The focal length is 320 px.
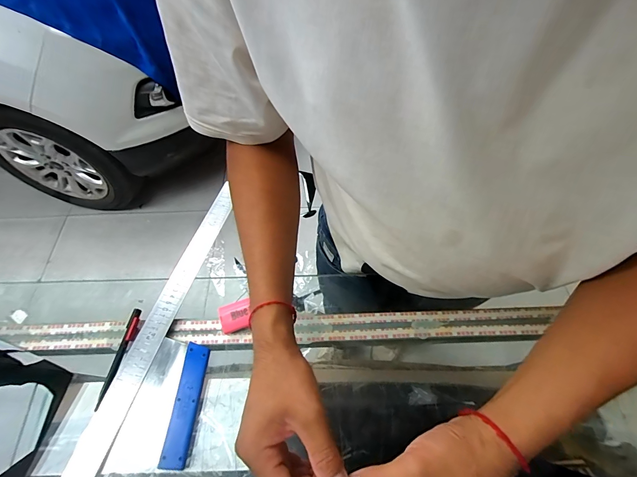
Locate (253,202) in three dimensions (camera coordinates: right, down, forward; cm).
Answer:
(-7.3, -4.1, 35.1)

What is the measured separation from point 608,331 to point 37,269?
1952mm

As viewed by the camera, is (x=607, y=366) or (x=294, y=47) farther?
(x=607, y=366)

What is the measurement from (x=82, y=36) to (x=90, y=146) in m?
0.466

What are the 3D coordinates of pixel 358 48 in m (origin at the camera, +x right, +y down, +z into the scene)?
(0.023, -0.109, 0.179)

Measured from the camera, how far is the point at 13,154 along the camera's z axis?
1337 mm

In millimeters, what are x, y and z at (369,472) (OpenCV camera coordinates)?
(40, 184, 253)

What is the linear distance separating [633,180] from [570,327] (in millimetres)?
136

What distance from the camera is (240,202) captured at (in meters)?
0.367

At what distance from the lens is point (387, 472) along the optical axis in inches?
9.59

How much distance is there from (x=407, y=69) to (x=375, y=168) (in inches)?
3.06

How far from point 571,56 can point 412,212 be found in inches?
5.19

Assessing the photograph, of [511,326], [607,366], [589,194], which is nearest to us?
[589,194]

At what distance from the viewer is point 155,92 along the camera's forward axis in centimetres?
112.8

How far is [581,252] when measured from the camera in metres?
0.246

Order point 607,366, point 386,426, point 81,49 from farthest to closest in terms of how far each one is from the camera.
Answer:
point 81,49, point 386,426, point 607,366

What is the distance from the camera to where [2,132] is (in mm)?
1215

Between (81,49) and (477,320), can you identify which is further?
(81,49)

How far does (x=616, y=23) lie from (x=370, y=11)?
10.5 cm

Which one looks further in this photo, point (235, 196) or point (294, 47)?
point (235, 196)

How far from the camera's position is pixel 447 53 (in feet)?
0.504

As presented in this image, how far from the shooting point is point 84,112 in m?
1.199

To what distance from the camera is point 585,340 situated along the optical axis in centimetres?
24.5
